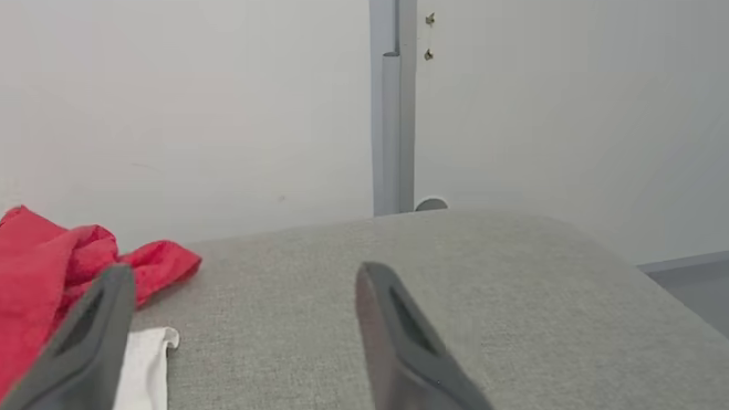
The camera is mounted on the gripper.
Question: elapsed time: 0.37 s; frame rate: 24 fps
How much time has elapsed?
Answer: 0.37 s

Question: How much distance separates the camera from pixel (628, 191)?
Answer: ~81.3 cm.

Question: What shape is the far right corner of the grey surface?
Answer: Rounded

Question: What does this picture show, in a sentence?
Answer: It shows a gripper's two fingers above a grey surface with red and white cloth on the left and white panels behind.

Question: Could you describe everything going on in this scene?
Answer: A gripper with two dark grey fingers is held over a grey, fabric-like surface. On the left there is a crumpled red cloth with a piece of white cloth near it. Behind the surface are white panels with a grey vertical strip between them.

